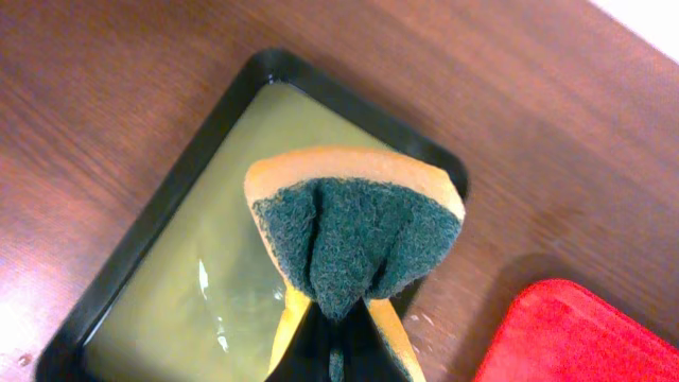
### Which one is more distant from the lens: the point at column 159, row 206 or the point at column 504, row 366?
The point at column 504, row 366.

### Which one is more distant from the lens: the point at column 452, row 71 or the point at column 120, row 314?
The point at column 452, row 71.

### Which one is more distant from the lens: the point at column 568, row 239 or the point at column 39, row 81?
The point at column 568, row 239.

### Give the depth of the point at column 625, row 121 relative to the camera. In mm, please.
337 mm.

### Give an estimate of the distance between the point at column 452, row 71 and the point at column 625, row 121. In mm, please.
185 mm.

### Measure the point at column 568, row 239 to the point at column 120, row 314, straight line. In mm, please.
372 mm.

